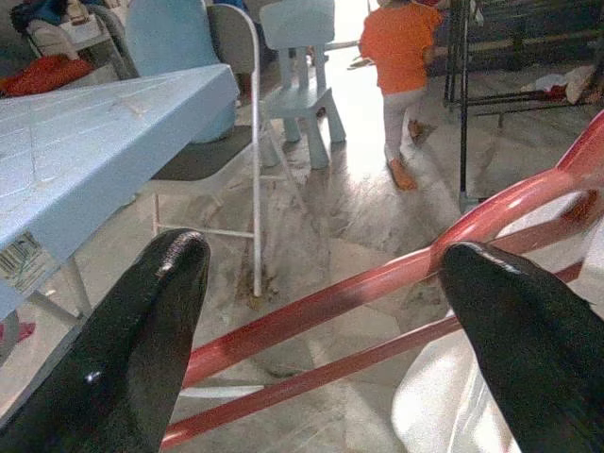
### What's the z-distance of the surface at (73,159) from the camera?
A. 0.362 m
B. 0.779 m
A.

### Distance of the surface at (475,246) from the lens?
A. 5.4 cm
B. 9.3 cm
B.

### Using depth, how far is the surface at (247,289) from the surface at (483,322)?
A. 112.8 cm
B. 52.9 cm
A.

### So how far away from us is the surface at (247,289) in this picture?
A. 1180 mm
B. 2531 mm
A.

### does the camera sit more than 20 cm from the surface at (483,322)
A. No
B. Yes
A.

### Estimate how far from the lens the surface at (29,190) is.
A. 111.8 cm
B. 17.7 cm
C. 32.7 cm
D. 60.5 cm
C.

